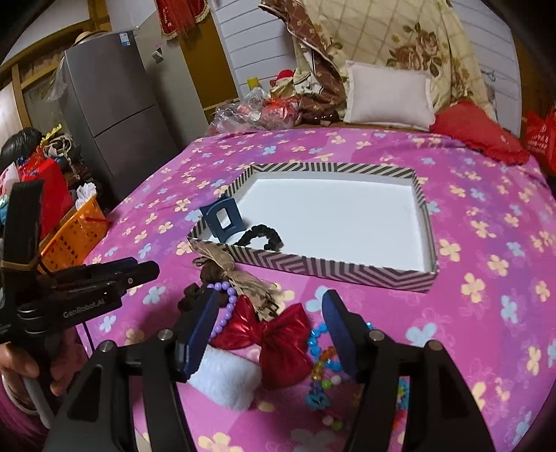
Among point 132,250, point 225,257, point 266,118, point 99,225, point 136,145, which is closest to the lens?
point 225,257

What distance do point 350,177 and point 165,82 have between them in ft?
5.83

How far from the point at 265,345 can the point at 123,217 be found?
0.59m

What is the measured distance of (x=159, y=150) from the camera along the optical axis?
49.61 inches

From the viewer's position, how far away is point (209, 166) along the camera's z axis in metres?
0.62

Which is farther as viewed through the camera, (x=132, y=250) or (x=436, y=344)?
(x=132, y=250)

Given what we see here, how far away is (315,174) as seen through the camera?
390mm

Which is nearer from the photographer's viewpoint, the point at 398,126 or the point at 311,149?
the point at 311,149

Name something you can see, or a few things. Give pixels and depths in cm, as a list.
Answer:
- red bow (278, 334): 18.1 cm

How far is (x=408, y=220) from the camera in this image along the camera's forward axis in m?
0.26

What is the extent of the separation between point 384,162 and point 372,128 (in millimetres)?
434

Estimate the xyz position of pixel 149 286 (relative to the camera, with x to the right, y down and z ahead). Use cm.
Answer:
(-19.2, 7.8, 30.1)

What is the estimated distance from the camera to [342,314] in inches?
3.65

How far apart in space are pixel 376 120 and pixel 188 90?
4.485 ft

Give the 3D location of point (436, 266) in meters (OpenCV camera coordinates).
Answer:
(0.170, 0.028, 0.164)

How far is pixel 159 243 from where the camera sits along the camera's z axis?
0.38 meters

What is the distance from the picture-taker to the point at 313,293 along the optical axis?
0.23m

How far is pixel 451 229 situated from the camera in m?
0.23
